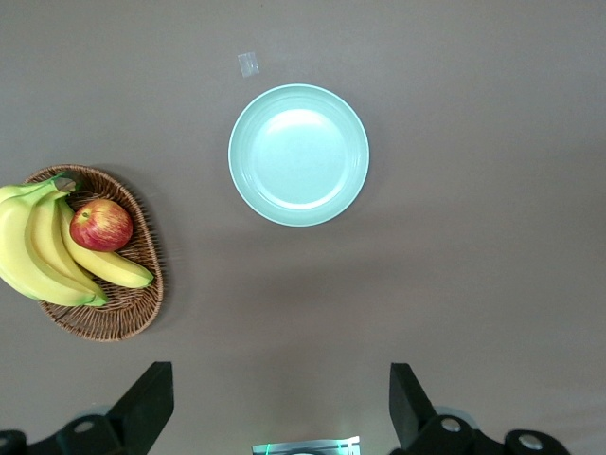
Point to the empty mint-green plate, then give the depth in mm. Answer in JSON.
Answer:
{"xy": [298, 155], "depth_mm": 533}

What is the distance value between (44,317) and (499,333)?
0.76 m

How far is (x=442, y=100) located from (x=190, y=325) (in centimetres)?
52.1

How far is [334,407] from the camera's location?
2.110ft

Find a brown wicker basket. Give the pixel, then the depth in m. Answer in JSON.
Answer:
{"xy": [114, 323], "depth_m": 0.586}

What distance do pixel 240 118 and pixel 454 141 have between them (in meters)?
0.31

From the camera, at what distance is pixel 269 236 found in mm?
568

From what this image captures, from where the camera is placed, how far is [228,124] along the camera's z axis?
52.8 cm

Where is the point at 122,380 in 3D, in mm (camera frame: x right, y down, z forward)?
(-320, 259, 634)

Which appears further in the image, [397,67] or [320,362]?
[320,362]

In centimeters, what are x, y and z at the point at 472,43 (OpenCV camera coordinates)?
(22.9, -25.8, 49.9)

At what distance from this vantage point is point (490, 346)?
2.004 feet

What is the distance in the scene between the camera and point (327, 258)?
575 mm

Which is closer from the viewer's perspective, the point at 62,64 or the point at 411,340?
the point at 62,64

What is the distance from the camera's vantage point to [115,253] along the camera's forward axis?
1.773 ft

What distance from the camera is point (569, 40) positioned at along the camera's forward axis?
497mm

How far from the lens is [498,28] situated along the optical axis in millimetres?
494

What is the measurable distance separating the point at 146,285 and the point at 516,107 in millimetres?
599
